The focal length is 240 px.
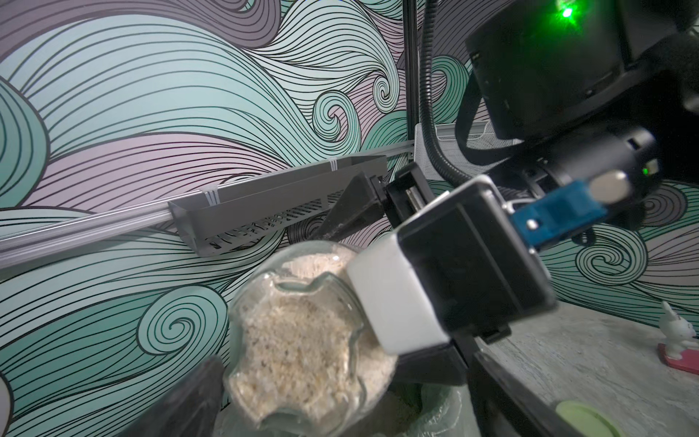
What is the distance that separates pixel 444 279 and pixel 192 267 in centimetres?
48.3

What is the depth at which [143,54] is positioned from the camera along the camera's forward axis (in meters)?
0.352

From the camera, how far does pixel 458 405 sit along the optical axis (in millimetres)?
187

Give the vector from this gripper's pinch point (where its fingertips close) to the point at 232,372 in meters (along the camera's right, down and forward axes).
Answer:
(-0.044, 0.004, 0.000)

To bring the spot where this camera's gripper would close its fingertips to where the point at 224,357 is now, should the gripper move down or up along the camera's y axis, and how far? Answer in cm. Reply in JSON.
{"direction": "down", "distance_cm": 20.4}

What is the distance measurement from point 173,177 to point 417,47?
0.735 metres

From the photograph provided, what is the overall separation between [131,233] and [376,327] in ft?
1.458

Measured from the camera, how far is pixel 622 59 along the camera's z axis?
112mm

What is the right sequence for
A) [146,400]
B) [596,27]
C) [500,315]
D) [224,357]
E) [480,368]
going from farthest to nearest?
1. [224,357]
2. [146,400]
3. [596,27]
4. [480,368]
5. [500,315]

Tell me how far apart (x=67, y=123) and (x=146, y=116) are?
0.084 m

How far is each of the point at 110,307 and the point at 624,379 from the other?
33.67 inches

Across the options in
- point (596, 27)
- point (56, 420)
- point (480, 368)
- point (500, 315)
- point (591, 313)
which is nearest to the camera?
point (500, 315)

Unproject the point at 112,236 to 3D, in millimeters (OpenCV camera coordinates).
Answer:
(-338, 18, 355)

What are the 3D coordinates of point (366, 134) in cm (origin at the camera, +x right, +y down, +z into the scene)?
(6.1, -23.3, 69.1)

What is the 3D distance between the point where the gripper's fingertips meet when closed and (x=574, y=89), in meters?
0.157

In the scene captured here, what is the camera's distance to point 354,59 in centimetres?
62.1

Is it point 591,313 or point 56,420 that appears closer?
point 56,420

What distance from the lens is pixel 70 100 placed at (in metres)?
0.311

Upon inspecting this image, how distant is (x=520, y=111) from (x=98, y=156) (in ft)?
1.568

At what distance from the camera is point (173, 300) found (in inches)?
16.73

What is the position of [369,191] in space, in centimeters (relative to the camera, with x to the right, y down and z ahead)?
(1.4, -1.7, 13.8)

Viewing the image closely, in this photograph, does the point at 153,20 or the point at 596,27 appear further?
the point at 153,20

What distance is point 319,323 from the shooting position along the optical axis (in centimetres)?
9.1

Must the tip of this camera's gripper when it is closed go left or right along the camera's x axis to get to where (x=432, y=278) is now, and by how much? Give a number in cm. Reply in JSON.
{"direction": "right", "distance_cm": 2.3}

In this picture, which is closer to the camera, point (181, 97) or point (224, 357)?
point (181, 97)

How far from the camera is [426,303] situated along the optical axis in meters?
0.067

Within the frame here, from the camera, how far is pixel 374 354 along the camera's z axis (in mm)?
94
